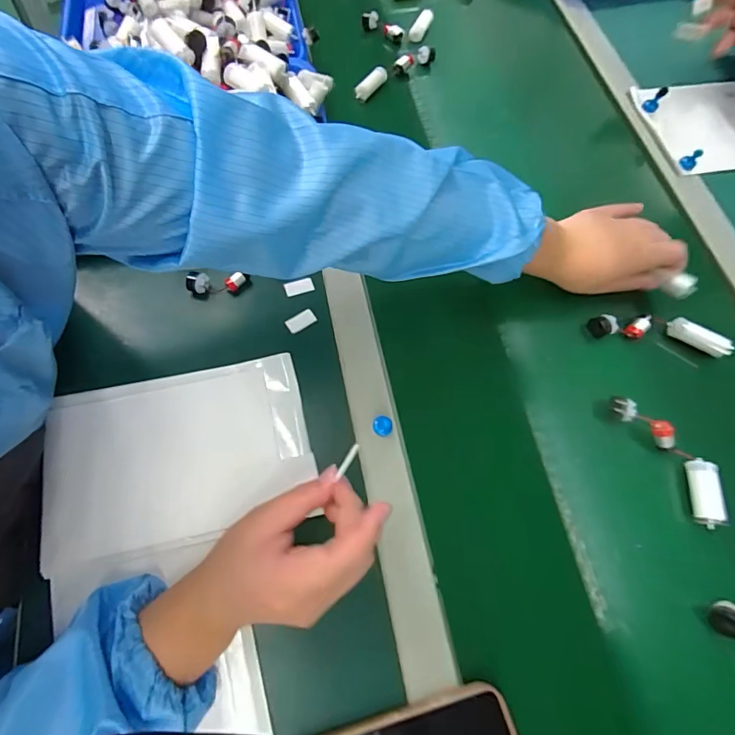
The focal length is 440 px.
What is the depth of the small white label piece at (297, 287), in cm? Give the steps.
Edge pixels: (284, 291), (313, 283)
Real size ≈ 3.2 cm
Apparent size = √((313 - 284)² + (291 - 283)²) = 30 px
Distance from the camera = focal length · real size / apparent size = 440 · 3.2 / 30 = 46.9 cm
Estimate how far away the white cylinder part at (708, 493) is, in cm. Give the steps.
Edge pixels: (699, 458), (712, 529)
Real size ≈ 6.4 cm
Apparent size = √((712 - 699)² + (529 - 458)²) = 72 px
Distance from the camera = focal length · real size / apparent size = 440 · 6.4 / 72 = 39.1 cm
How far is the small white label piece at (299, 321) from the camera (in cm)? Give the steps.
Edge pixels: (287, 330), (314, 313)
Real size ≈ 3.3 cm
Apparent size = √((314 - 287)² + (330 - 313)²) = 32 px
Distance from the camera = focal length · real size / apparent size = 440 · 3.3 / 32 = 45.4 cm
